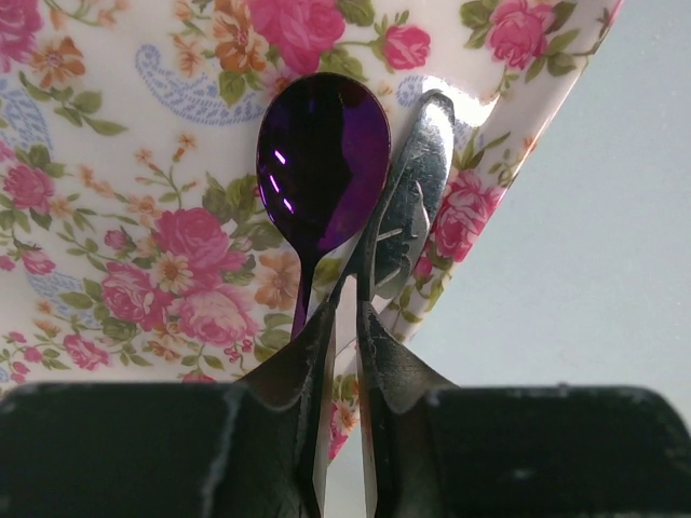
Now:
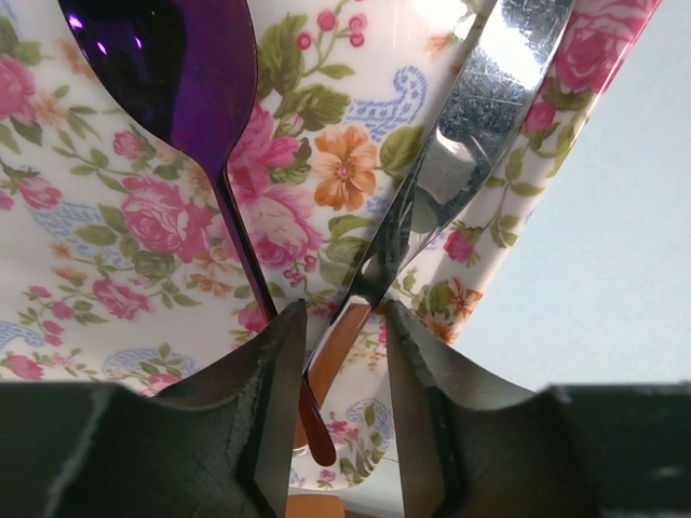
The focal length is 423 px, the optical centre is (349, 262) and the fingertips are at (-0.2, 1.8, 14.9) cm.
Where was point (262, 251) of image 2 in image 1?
[209, 331]
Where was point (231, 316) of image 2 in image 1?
[177, 379]
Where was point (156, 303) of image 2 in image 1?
[114, 360]
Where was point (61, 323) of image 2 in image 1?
[28, 365]
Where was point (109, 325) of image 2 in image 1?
[70, 372]
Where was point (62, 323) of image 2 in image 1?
[29, 365]
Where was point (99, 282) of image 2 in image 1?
[70, 336]
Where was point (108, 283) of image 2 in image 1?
[77, 338]
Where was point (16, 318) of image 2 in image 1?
out of view
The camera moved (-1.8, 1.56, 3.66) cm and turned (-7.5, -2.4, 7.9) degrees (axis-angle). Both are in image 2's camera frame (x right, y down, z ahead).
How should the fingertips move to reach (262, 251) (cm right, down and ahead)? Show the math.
Match in image 1: (209, 331)
Lens distortion: small
Without the rotation = (209, 331) rotated by (7.5, 2.4, -7.9) degrees = (237, 291)
Shift in y = 291 - 251 = 40 px
Pixels from centre = 291 - 262 = 29 px
Depth = (focal length · move down - pixels from centre · move ahead) / shift = (423 · 1.56 - 29 · 3.66) / 40 = (659.88 - 106.14) / 40 = 553.74 / 40 = 13.8 cm
Right of the camera = (x - centre x) · depth / focal length = (262 - 349) · 13.8 / 423 = -2.8 cm
Down from the camera = (y - centre y) · depth / focal length = (251 - 262) · 13.8 / 423 = -0.4 cm
From the fingertips = (right, down, depth) - fingertips = (-2.8, -0.4, 13.8) - (-0.2, 1.8, 14.9) = (-2.6, -2.2, -1.1) cm
Between the fingers? no
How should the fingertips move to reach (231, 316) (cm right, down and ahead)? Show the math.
Match in image 1: (177, 379)
Lens distortion: small
Without the rotation = (177, 379) rotated by (7.5, 2.4, -7.9) degrees = (215, 340)
Shift in y = 340 - 316 = 24 px
Pixels from centre = 340 - 262 = 78 px
Depth = (focal length · move down - pixels from centre · move ahead) / shift = (423 · 1.56 - 78 · 3.66) / 24 = (659.88 - 285.48) / 24 = 374.4 / 24 = 15.6 cm
Right of the camera = (x - centre x) · depth / focal length = (231 - 349) · 15.6 / 423 = -4.4 cm
Down from the camera = (y - centre y) · depth / focal length = (316 - 262) · 15.6 / 423 = 2.0 cm
From the fingertips = (right, down, depth) - fingertips = (-4.4, 2.0, 15.6) - (-0.2, 1.8, 14.9) = (-4.2, 0.2, 0.7) cm
Between the fingers? maybe
